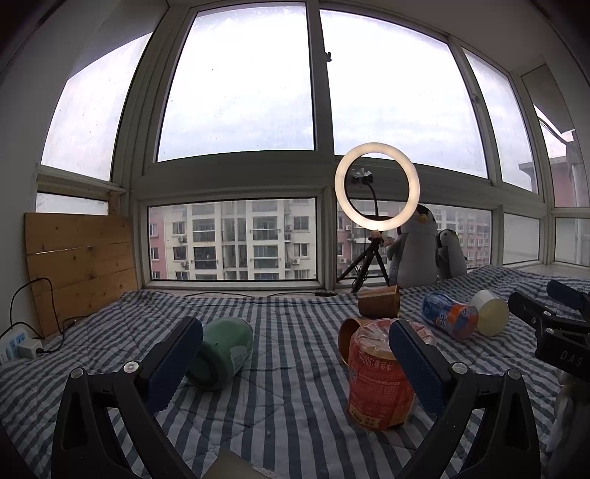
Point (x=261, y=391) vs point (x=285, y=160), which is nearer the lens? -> point (x=261, y=391)
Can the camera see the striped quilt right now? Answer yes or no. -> yes
